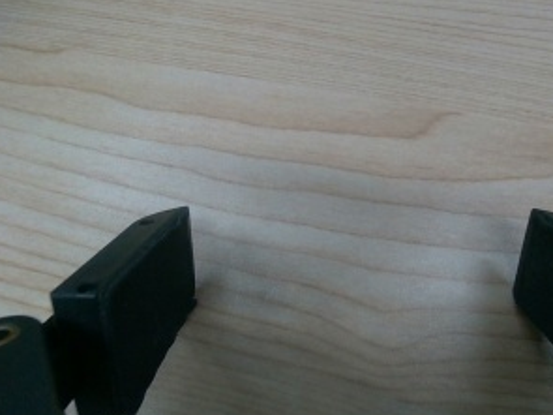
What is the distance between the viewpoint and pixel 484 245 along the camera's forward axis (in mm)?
104

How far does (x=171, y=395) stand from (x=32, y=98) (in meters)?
0.107

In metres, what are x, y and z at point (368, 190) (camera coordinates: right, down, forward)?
(0.026, -0.005, 0.114)

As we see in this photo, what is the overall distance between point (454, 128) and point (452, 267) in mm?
46

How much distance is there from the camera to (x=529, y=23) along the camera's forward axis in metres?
0.142

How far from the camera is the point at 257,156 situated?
4.82 inches

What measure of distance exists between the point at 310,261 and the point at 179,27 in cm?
10.3

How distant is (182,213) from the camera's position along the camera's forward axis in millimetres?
89

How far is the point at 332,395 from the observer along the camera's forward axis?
0.090 meters

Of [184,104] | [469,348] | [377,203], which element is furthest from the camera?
[184,104]

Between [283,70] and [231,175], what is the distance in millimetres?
44

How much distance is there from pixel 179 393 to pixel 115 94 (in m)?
0.096

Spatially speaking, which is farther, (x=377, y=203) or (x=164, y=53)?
(x=164, y=53)

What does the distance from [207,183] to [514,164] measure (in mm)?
90

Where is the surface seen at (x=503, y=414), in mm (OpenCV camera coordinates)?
(50, 46, 85)

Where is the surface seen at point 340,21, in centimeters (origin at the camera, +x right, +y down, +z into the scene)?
(2.4, -6.8, 14.9)

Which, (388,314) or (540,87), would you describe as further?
(540,87)

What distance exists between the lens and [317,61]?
0.458ft

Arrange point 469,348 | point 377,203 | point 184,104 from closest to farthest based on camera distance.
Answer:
point 469,348 → point 377,203 → point 184,104

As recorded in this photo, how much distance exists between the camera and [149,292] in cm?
7.3

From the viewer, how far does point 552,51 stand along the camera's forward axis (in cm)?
13.4

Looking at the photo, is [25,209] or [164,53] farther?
[164,53]

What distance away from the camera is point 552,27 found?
140 millimetres
